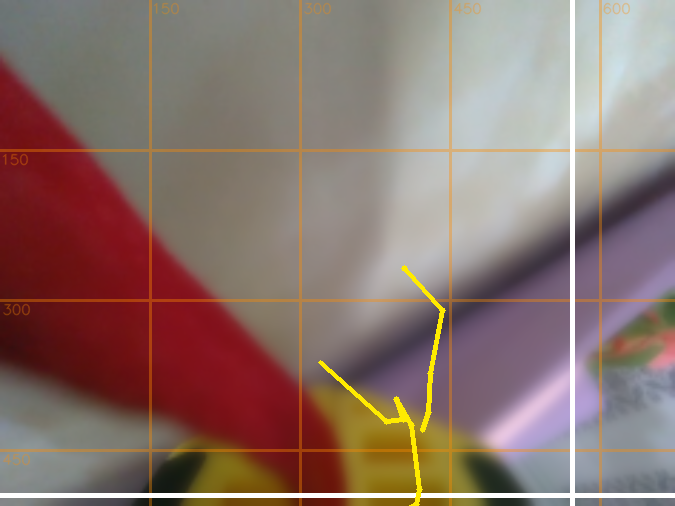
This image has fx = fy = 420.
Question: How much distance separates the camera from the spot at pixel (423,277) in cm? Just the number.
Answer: 10.2

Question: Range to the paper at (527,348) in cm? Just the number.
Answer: 11.2

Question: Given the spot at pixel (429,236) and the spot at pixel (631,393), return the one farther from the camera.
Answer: spot at pixel (631,393)

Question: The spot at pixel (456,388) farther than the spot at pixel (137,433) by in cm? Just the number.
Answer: 2.5

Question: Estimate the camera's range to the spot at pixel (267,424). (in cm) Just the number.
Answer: 7.3

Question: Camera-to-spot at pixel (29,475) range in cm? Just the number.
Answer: 7.7

